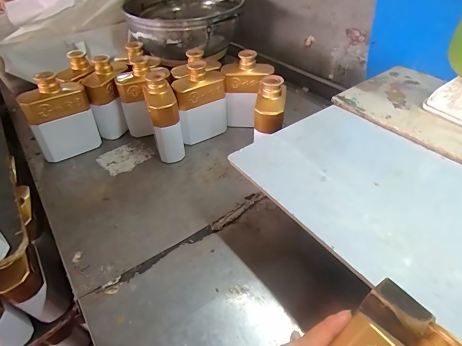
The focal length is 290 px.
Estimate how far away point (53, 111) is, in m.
0.566
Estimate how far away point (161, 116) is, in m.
0.548
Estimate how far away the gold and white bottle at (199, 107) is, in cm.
60.3
